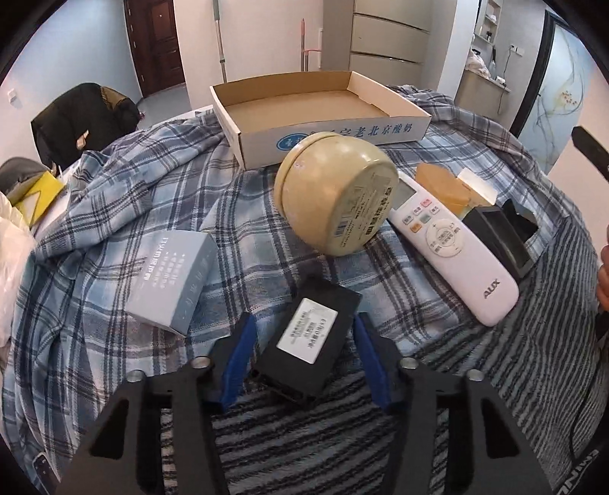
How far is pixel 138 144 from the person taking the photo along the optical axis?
0.212 metres

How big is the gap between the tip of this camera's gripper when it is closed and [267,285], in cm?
3.1

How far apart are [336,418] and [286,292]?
0.078m

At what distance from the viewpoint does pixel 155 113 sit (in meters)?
2.055

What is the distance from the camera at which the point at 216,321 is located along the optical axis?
0.421 feet

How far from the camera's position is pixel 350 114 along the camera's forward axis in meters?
0.277

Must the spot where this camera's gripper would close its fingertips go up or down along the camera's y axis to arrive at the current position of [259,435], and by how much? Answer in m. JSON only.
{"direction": "down", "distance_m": 0.050}

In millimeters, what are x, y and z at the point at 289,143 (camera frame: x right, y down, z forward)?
(-13, -98, 186)

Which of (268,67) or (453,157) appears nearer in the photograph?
(453,157)

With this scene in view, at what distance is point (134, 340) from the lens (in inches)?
4.63

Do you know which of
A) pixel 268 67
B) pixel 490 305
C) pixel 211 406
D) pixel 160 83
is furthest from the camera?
pixel 160 83

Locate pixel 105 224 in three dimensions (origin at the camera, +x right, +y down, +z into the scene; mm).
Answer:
(-179, -30, 152)

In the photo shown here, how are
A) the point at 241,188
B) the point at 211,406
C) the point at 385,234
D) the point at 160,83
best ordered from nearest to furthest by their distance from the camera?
1. the point at 211,406
2. the point at 385,234
3. the point at 241,188
4. the point at 160,83

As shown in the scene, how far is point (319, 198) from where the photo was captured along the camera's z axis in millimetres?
109

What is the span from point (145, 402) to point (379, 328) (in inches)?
4.88

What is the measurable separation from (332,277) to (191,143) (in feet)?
0.748

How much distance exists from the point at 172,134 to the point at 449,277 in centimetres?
31.8

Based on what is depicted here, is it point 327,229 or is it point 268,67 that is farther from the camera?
point 268,67

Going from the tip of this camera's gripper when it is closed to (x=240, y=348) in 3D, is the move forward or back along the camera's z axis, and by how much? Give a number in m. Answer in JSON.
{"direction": "back", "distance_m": 0.043}

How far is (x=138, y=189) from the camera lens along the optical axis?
173mm

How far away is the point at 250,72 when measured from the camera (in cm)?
116.2

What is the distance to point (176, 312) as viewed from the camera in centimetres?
10.9

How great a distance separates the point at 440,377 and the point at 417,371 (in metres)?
0.010

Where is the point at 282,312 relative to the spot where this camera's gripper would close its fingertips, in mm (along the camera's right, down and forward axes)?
(-12, -3, 2)

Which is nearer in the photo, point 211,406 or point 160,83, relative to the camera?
point 211,406

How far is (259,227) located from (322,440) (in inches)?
5.60

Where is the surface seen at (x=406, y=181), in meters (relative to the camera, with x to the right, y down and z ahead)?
(0.082, -0.060, 0.168)
